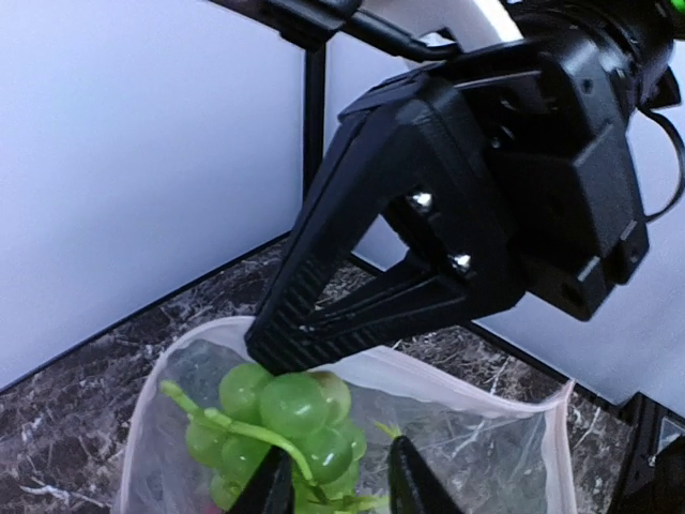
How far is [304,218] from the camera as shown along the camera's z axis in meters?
0.102

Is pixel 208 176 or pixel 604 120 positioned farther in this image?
pixel 208 176

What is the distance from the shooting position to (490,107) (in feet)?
0.252

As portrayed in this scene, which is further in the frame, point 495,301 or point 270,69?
point 270,69

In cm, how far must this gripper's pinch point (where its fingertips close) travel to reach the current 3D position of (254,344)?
4.0

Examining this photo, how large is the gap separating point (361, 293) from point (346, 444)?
49mm

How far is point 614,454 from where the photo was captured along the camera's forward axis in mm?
347

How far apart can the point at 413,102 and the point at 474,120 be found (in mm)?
16

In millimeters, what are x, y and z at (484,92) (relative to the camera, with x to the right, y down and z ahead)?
(35, -39, 75)

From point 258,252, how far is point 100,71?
436mm

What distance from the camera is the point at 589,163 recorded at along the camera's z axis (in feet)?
0.190

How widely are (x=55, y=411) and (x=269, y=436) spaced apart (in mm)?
487

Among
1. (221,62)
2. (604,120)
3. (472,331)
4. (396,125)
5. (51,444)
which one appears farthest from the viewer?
(472,331)

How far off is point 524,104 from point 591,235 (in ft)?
0.103

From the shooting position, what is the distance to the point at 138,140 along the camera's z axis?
0.459 meters

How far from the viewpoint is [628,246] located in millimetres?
70

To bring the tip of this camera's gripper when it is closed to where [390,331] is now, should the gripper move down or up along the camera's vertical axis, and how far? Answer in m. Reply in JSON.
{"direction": "up", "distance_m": 0.033}

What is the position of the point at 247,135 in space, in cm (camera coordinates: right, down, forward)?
(-14.8, -21.3, 60.1)

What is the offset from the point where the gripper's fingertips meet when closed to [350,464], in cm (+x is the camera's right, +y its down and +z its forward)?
(0.3, 1.1, 1.1)

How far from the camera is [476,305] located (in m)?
0.099

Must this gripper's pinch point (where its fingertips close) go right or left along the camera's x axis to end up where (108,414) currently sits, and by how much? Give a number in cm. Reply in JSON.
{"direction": "left", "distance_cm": 29.7}

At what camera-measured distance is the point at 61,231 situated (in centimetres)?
41.9

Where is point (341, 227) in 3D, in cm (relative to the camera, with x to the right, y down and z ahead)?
(0.2, -0.7, 8.8)

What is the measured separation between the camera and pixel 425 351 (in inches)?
20.05

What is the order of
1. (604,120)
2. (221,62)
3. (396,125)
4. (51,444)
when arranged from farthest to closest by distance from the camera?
1. (221,62)
2. (51,444)
3. (396,125)
4. (604,120)

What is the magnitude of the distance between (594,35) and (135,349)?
58.8 centimetres

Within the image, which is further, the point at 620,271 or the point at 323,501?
the point at 323,501
